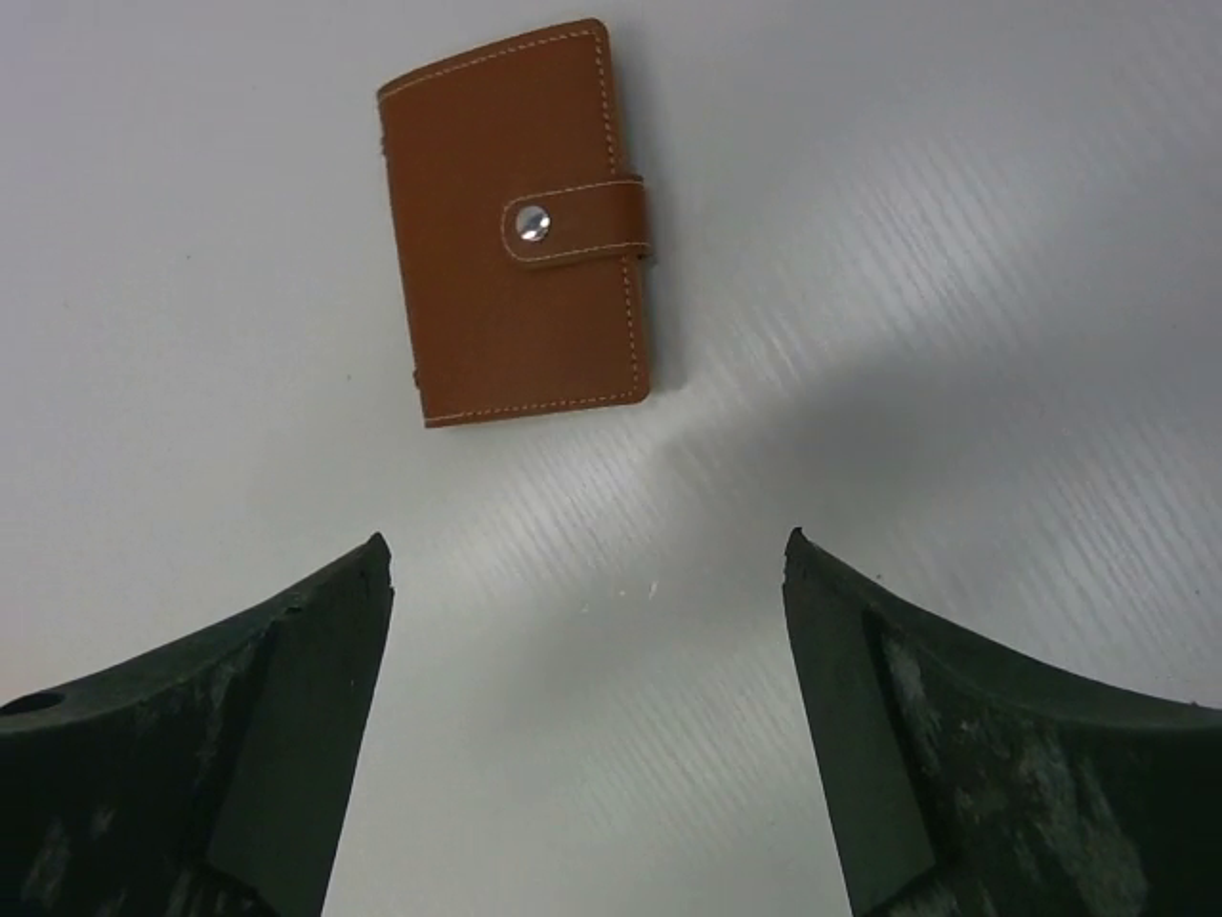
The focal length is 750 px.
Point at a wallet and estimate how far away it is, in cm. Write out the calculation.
Pixel: (520, 214)
Endpoints: (495, 44), (548, 411)
Apparent span = √((548 - 495)² + (411 - 44)²) = 371 px
True span ≈ 10.3 cm
Depth = focal length · true span / apparent span = 750 · 10.3 / 371 = 20.8 cm
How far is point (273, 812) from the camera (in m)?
0.10
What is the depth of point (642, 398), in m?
0.21
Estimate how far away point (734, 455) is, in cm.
21.6
